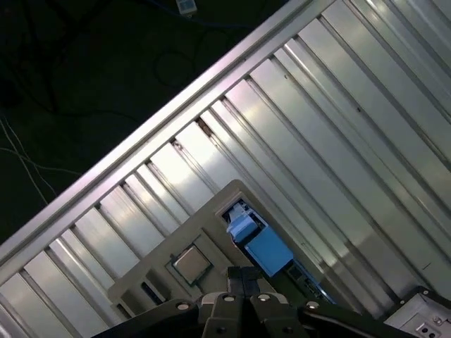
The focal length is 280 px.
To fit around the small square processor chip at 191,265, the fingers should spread 1.3 in.
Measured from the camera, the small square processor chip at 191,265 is 12.5 in away.
